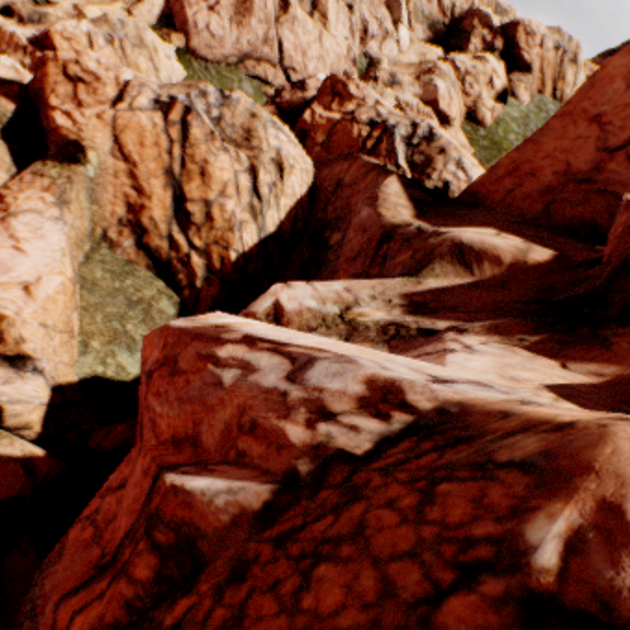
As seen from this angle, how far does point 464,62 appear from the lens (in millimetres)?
53507

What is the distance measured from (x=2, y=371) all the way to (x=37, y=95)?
13995 millimetres

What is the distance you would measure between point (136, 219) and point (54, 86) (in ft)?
21.0

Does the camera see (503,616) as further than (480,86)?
No

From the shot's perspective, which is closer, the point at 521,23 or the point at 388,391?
the point at 388,391

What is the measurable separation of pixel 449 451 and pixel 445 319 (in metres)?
9.65

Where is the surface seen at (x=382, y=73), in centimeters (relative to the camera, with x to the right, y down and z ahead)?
(519, -1788, 4679)

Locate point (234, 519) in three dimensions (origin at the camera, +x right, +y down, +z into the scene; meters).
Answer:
(-0.89, 2.29, 6.42)

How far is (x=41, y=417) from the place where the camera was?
1630 cm

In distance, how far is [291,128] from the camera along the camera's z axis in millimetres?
36334

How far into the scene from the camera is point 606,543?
12.3 ft

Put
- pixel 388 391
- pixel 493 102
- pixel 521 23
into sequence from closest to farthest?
pixel 388 391 < pixel 493 102 < pixel 521 23

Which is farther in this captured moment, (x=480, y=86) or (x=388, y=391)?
(x=480, y=86)

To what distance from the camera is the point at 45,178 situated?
23013 millimetres

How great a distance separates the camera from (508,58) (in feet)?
190

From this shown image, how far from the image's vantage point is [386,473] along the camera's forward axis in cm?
586

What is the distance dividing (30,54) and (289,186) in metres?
13.5

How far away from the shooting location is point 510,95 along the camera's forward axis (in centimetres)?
5608

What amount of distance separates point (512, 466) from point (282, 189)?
24120 mm

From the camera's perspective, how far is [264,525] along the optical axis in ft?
20.6

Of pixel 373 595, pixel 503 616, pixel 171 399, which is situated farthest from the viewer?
pixel 171 399

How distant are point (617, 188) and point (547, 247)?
8984 mm

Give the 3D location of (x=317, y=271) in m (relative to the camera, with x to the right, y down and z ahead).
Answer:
(0.17, -1.80, 26.46)
